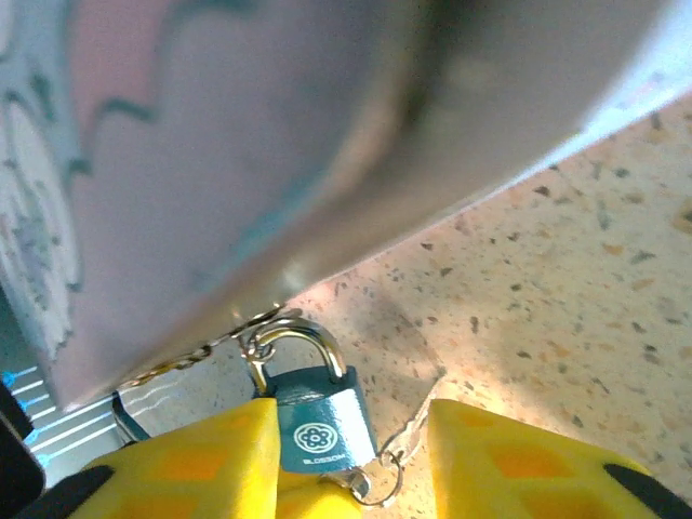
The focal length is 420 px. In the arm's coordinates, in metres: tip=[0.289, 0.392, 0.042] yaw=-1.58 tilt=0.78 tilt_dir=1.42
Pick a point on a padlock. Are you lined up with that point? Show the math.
Padlock: pixel (328, 437)
Going straight down, the gripper lands at: (428, 364)
Error right in the image ~ -0.011 m
Error up in the image ~ -0.013 m
Image right, in the arm's axes = (cos(yaw), sin(yaw)) = (cos(-1.58), sin(-1.58)) = (-0.009, -1.000)
Image up, in the arm's axes = (-sin(yaw), cos(yaw)) = (1.000, -0.009)
Move = error right * image right + error up * image up = -0.011 * (-0.009, -1.000) + (-0.013) * (1.000, -0.009) = (-0.013, 0.011) m
Goal = tip + move = (0.289, 0.392) + (-0.013, 0.011) = (0.276, 0.403) m
Distance to move = sqrt((-0.013)**2 + 0.011**2) = 0.017 m
Lined up (within 0.02 m)? 0.017 < 0.02, so yes
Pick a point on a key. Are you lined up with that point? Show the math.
Key: pixel (402, 446)
Going straight down, the gripper lands at: (428, 364)
Error right in the image ~ -0.009 m
Error up in the image ~ -0.034 m
Image right, in the arm's axes = (cos(yaw), sin(yaw)) = (cos(-1.58), sin(-1.58)) = (-0.009, -1.000)
Image up, in the arm's axes = (-sin(yaw), cos(yaw)) = (1.000, -0.009)
Move = error right * image right + error up * image up = -0.009 * (-0.009, -1.000) + (-0.034) * (1.000, -0.009) = (-0.034, 0.009) m
Goal = tip + move = (0.289, 0.392) + (-0.034, 0.009) = (0.255, 0.401) m
Distance to move = sqrt((-0.034)**2 + 0.009**2) = 0.035 m
Lined up (within 0.02 m)? 0.035 >= 0.02, so no
